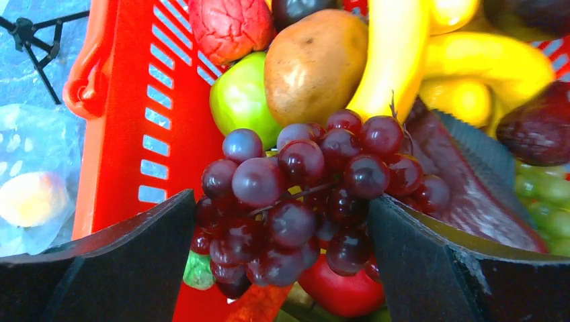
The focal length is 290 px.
If I push the red basket at column 143, row 75 from its right side, will it move away from the centre or toward the centre of the photo?
a. toward the centre b. away from the centre
b
Moving a pointer leftward across the image, is the green apple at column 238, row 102 reached after the yellow banana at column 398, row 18?
a. no b. yes
b
Suppose a light puff of air blows the green apple slightly toward the camera's left. Do the green apple and the yellow banana end up closer together or further apart?
a. closer together b. further apart
b
